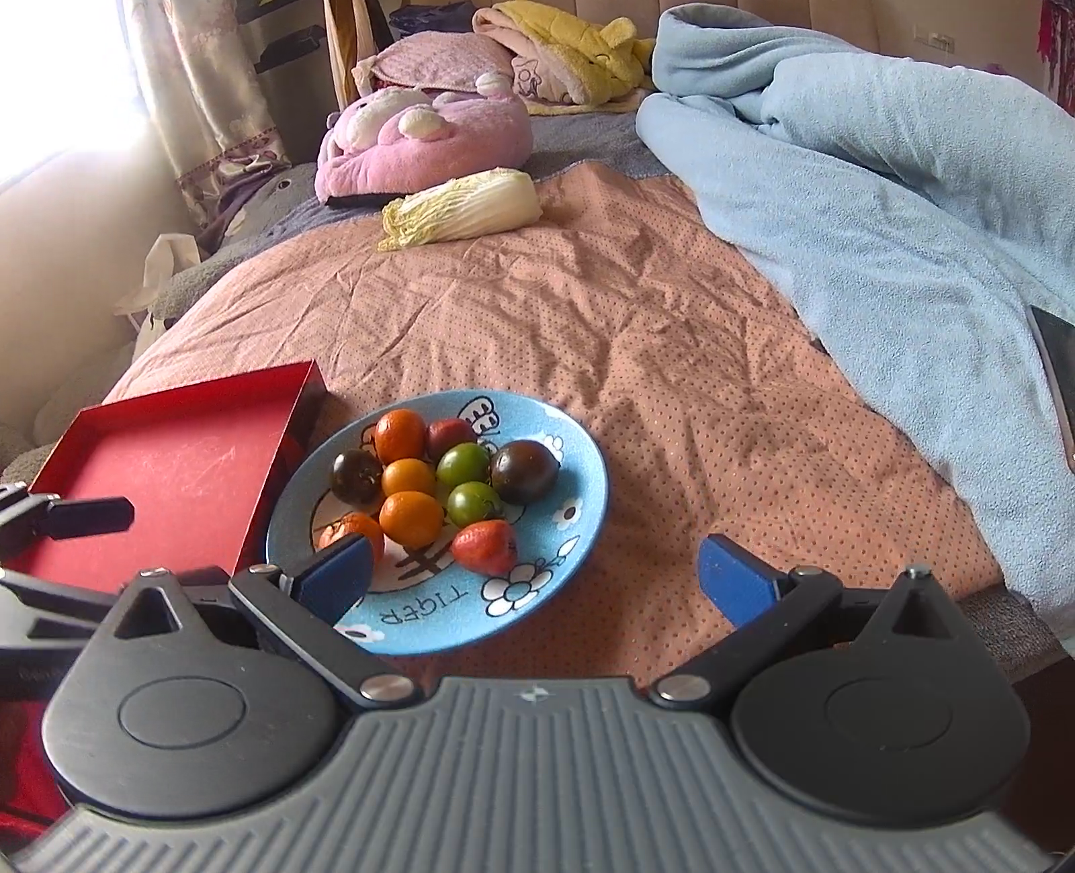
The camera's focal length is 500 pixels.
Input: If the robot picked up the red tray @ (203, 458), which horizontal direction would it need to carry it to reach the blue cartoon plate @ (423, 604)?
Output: right
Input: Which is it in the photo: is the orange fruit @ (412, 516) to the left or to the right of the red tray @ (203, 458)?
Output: right
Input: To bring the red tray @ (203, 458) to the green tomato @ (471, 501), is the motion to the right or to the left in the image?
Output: right
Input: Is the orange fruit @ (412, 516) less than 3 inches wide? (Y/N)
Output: Y
